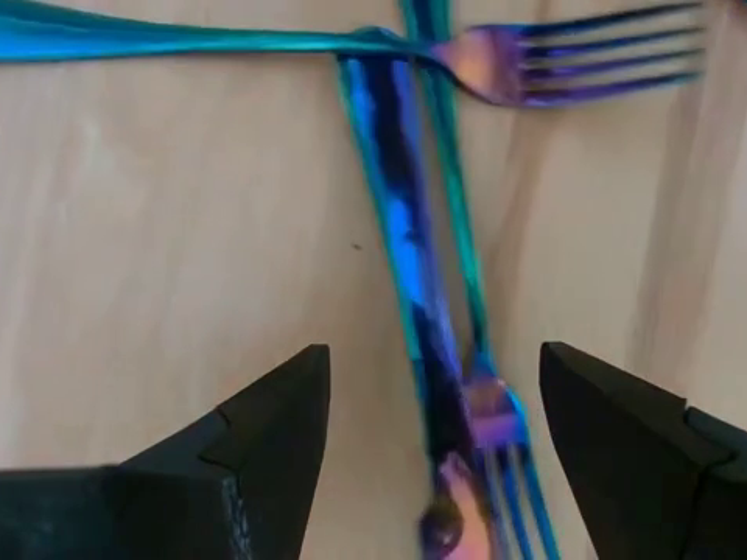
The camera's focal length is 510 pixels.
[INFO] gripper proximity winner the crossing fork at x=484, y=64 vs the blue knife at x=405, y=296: blue knife
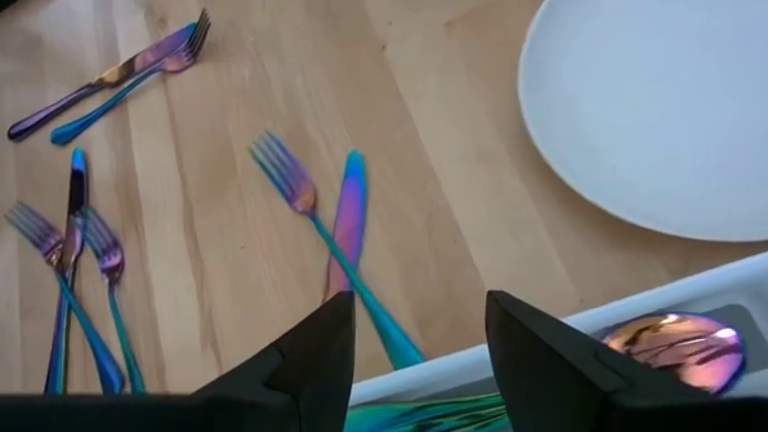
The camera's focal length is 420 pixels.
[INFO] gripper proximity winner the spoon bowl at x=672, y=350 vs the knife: spoon bowl
